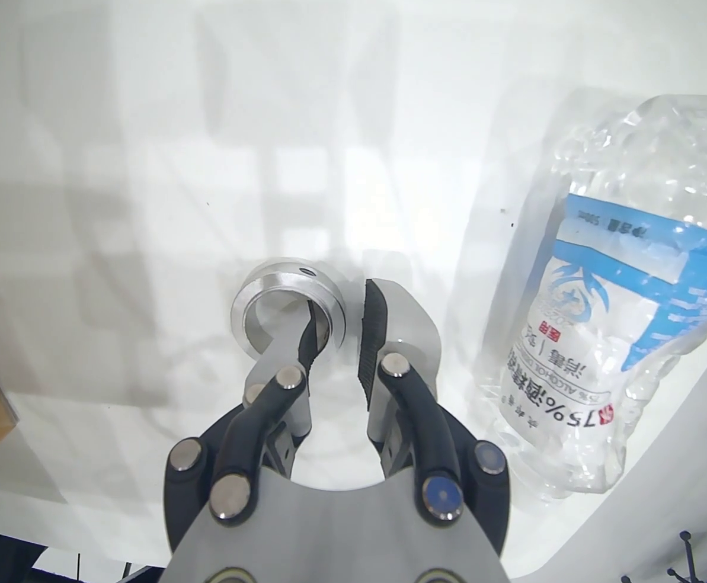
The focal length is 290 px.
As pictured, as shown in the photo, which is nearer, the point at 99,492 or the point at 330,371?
the point at 330,371

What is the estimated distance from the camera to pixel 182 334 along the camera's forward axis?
0.139m

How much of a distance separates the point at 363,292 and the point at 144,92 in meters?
0.113

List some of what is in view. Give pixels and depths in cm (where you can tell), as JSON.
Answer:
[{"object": "silver metal ring", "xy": [268, 283]}, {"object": "blue-and-white label", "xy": [606, 307], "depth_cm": 8.0}]

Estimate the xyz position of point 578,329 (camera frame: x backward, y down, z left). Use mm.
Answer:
(-87, 12, -69)

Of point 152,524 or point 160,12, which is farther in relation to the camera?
point 152,524

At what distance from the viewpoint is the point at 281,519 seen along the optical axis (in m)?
0.054

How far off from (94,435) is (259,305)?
0.151 m

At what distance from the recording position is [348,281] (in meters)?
0.128

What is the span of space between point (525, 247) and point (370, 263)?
2.67 inches

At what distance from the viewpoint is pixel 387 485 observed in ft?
0.199

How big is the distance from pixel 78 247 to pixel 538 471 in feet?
0.725

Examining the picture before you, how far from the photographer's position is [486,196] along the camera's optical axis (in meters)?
0.113

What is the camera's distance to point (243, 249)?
0.397 feet

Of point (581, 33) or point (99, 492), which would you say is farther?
point (99, 492)

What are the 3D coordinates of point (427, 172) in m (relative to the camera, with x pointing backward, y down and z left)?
(-0.109, -0.045, -0.028)

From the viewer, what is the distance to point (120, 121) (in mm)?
99

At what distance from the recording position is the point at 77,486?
19.5 centimetres
